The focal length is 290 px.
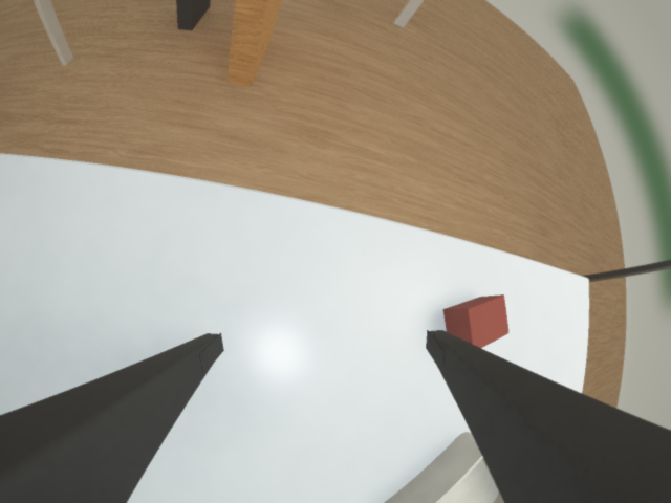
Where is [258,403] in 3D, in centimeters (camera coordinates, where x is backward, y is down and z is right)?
(-13.8, 8.4, -4.3)

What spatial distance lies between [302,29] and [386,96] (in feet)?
2.088

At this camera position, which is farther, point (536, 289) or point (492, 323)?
point (536, 289)

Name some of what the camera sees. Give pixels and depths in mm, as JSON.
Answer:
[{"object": "block", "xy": [478, 320], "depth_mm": 168}]

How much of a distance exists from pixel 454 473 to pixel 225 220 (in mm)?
223

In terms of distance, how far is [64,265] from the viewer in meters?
0.112

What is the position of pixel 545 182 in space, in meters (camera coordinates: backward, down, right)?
(-1.833, -0.556, 1.702)

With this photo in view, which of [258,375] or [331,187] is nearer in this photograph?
[258,375]

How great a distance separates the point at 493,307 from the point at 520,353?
9.2 cm

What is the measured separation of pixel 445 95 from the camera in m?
1.551

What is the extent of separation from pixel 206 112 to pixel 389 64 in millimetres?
1101

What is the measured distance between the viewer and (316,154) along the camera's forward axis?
1156mm

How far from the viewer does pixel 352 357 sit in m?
0.162

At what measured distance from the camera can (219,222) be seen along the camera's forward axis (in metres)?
0.149

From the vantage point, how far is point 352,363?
0.161 metres

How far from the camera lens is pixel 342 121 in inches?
48.60

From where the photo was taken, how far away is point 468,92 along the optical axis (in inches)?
65.50

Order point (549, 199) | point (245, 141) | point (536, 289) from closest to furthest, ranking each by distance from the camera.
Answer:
point (536, 289)
point (245, 141)
point (549, 199)
